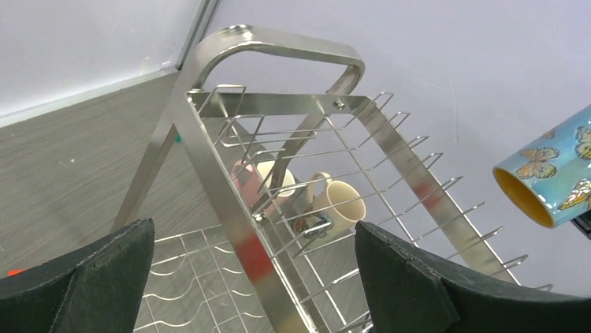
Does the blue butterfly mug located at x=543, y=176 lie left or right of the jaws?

right

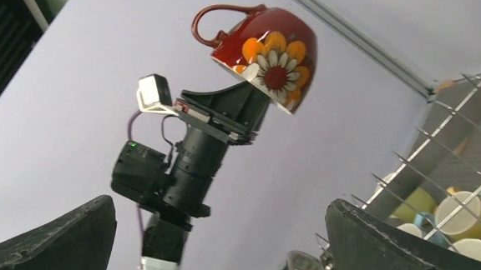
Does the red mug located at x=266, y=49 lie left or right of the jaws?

right

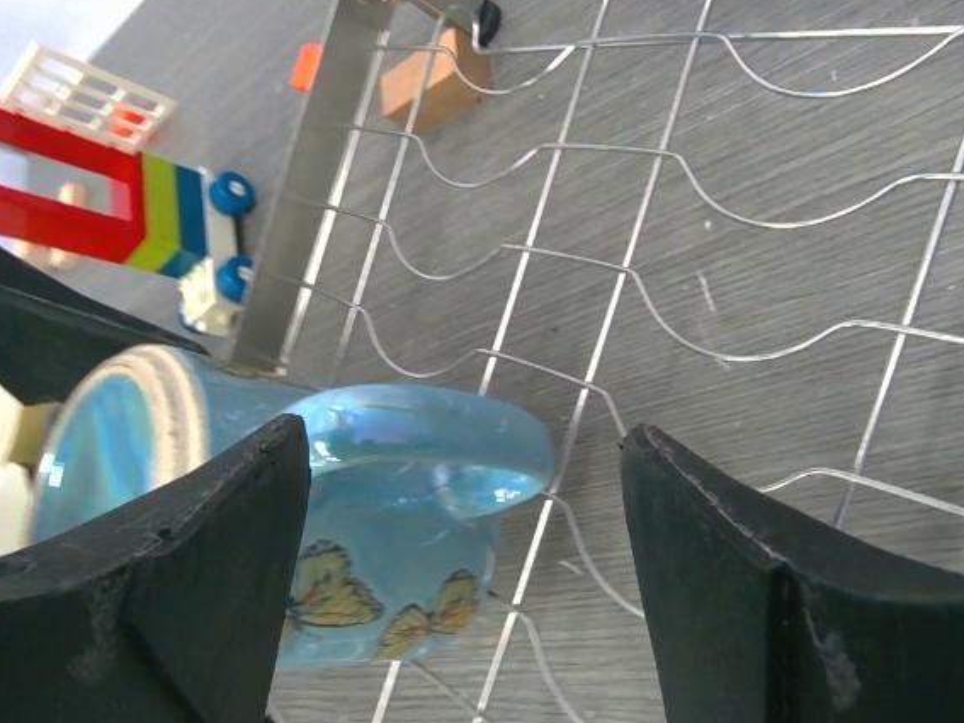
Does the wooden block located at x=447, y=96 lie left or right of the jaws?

left

